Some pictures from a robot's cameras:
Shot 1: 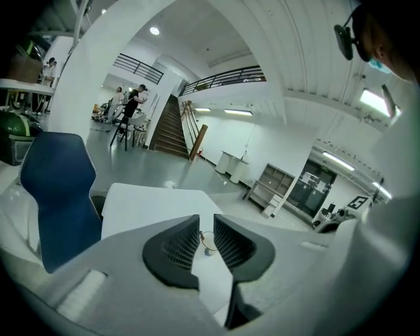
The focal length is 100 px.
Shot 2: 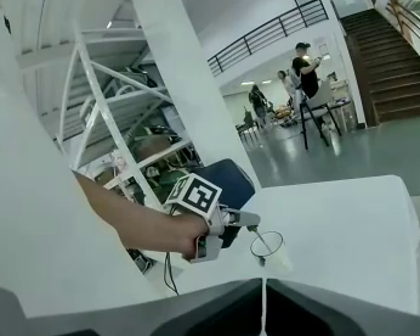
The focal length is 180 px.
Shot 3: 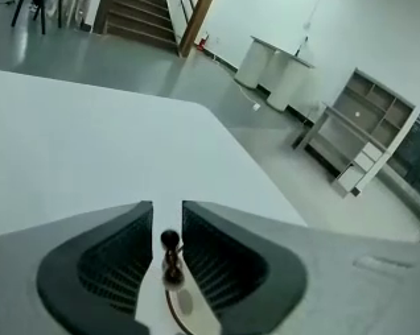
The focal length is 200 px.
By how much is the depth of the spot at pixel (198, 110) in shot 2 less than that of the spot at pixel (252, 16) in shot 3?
5.7 feet

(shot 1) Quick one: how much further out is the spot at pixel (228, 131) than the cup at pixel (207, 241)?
12.3 feet

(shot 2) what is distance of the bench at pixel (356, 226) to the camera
1.2 feet

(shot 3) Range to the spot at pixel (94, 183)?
0.8 feet

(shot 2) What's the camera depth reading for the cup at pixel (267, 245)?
1.3 feet

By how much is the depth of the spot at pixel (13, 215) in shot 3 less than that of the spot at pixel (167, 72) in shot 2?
3.6 feet

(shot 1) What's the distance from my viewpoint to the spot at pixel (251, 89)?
7.0 feet

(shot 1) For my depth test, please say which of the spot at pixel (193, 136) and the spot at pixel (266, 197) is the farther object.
the spot at pixel (193, 136)

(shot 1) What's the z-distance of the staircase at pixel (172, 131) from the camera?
12.0 feet

